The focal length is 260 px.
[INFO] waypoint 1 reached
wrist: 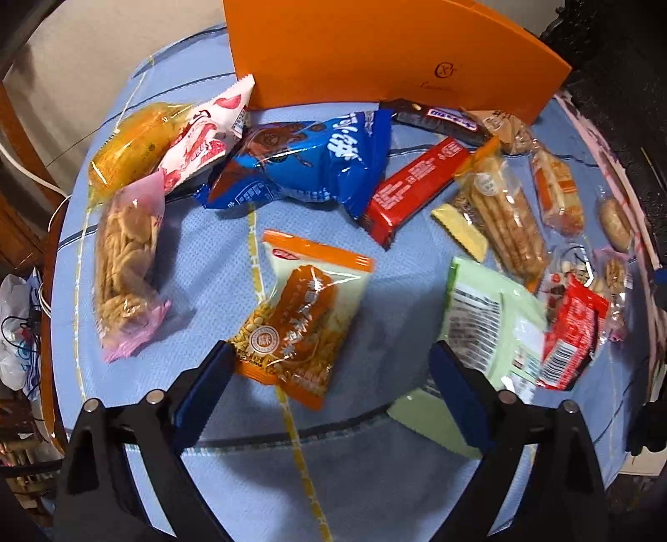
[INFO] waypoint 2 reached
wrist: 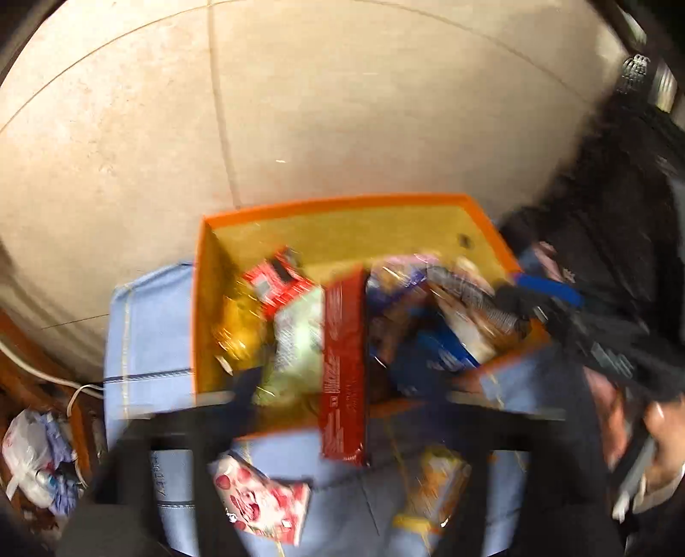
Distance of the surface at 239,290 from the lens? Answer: About 26.6 cm.
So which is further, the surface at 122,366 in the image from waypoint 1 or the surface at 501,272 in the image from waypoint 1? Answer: The surface at 501,272 in the image from waypoint 1 is the farther one.
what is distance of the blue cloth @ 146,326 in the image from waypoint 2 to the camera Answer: 28.7 cm.
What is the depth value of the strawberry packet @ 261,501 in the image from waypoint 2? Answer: Somewhere near 18.9 cm.
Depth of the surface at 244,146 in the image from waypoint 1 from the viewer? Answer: Roughly 13.0 cm from the viewpoint.
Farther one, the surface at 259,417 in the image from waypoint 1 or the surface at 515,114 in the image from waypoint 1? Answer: the surface at 515,114 in the image from waypoint 1
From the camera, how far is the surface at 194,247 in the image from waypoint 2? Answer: Looks like 31.3 cm.
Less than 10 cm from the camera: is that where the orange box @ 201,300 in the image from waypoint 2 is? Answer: No.
